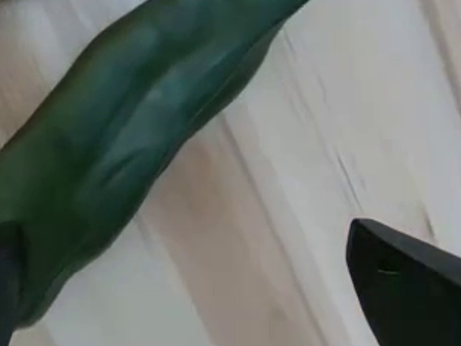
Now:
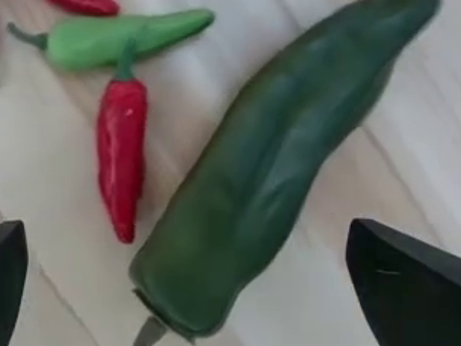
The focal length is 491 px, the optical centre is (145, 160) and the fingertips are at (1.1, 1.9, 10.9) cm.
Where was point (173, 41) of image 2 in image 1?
out of view
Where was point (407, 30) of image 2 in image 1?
[291, 0]
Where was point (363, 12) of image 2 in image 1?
out of view
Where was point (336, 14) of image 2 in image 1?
out of view
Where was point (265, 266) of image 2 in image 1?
[101, 250]
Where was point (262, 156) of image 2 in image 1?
[111, 117]
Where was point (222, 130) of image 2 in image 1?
[65, 83]
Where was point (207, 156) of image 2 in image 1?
[44, 109]
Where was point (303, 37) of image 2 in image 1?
out of view
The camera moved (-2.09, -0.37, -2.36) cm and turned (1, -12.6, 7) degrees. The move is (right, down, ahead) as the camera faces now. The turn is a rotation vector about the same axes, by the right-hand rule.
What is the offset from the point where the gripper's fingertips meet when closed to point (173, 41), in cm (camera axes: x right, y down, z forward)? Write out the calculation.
Same point in image 1: out of view, so can't triangulate
Estimated depth ≈ 15.8 cm
Right of the camera = (x − centre x) × depth / focal length = (173 − 145) × 15.8 / 491 = 0.9 cm
Down from the camera = (y − centre y) × depth / focal length = (41 − 160) × 15.8 / 491 = -3.8 cm
Offset = (right, down, depth) − fingertips = (0.9, -3.8, 15.8) − (1.1, 1.9, 10.9) = (-0.2, -5.7, 4.9) cm
Would the fingertips close on that exact spot? no
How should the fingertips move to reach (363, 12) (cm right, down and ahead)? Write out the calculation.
Same point in image 1: out of view, so can't triangulate
Estimated depth ≈ 14.7 cm
Right of the camera = (x − centre x) × depth / focal length = (363 − 145) × 14.7 / 491 = 6.5 cm
Down from the camera = (y − centre y) × depth / focal length = (12 − 160) × 14.7 / 491 = -4.4 cm
Offset = (right, down, depth) − fingertips = (6.5, -4.4, 14.7) − (1.1, 1.9, 10.9) = (5.4, -6.3, 3.8) cm
Would the fingertips close on that exact spot? no
